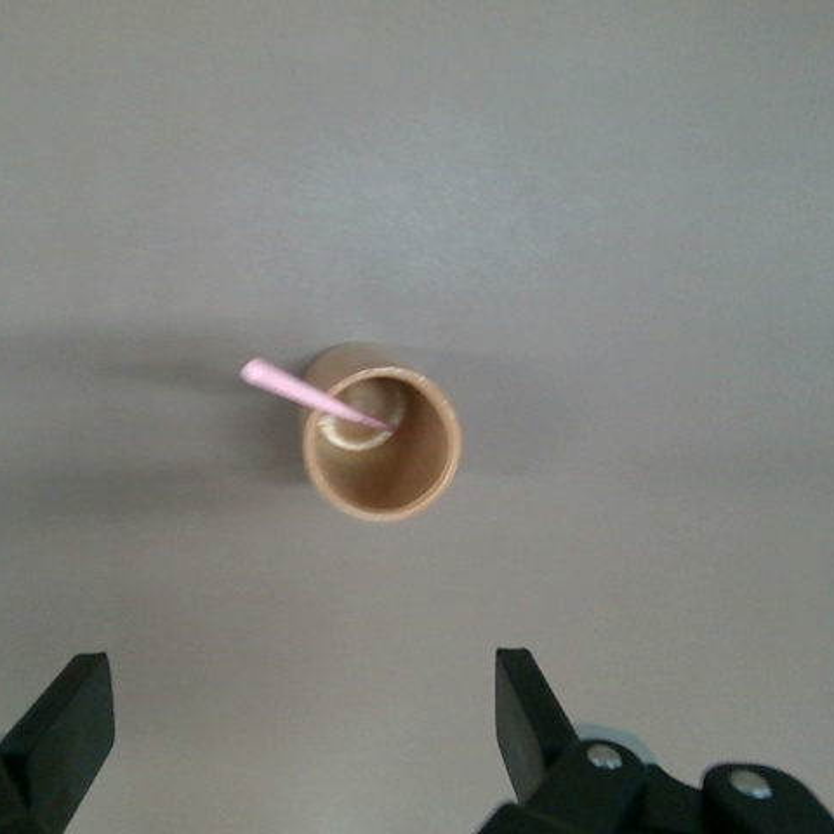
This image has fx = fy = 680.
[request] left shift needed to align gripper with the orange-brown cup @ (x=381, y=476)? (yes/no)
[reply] No.
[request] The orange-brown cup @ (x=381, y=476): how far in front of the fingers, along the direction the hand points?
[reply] 26.6cm.
